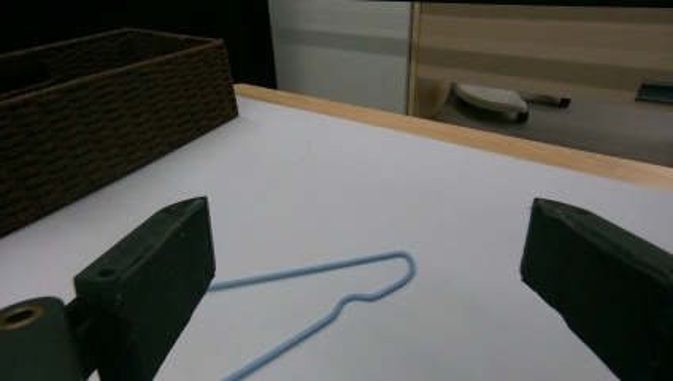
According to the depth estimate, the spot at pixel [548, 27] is 115.6 centimetres from the camera.
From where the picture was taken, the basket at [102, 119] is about 39.5 centimetres away.
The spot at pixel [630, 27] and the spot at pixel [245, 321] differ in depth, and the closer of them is the spot at pixel [245, 321].
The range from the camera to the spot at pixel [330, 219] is 34.5 centimetres.
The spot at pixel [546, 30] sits 116.2 centimetres from the camera.
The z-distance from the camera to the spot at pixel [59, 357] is 4.6 centimetres.
